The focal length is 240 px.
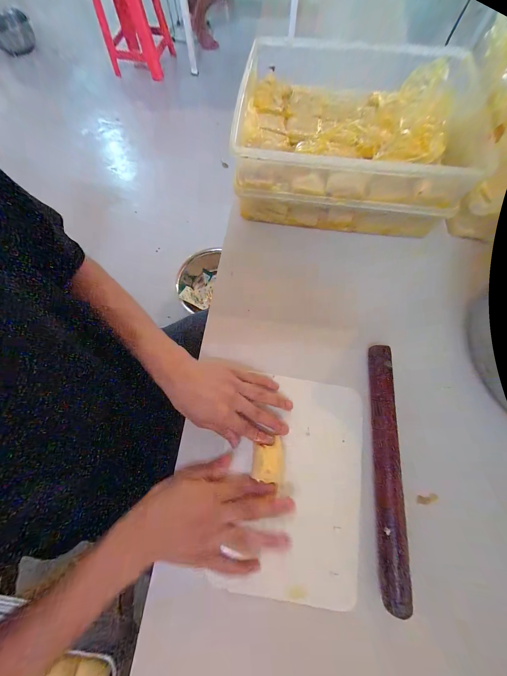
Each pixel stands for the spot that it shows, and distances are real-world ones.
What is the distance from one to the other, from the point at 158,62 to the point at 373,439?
2.42 m

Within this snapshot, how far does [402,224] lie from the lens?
406mm

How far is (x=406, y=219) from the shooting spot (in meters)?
0.39

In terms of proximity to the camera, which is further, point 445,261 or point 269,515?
point 445,261

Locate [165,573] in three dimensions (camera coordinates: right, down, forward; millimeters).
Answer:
(-156, 414, 422)

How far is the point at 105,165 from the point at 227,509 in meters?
2.02

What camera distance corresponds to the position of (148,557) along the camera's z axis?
251 millimetres

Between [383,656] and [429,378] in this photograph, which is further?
[429,378]

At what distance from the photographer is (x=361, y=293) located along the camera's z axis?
1.548 feet

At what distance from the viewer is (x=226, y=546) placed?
26.3 centimetres

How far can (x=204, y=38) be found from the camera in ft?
5.85

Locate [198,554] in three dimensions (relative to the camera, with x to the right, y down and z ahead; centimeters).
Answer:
(-5.9, 23.2, 25.7)

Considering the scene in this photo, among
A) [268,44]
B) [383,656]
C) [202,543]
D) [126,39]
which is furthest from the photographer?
[126,39]

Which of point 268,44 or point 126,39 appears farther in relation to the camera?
point 126,39

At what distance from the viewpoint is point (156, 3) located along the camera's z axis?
4.194ft

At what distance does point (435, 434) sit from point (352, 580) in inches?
14.95

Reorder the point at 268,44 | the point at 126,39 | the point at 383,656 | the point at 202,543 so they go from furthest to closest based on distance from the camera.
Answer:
the point at 126,39, the point at 268,44, the point at 383,656, the point at 202,543

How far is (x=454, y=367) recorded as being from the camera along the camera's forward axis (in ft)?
1.68

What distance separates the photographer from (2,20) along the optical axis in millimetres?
1461

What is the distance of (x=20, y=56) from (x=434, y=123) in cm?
246.2

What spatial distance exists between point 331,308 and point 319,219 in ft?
0.55

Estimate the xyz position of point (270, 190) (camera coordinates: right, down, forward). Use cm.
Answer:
(2.6, -23.4, 38.2)

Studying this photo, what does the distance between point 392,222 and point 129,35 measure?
6.943 feet
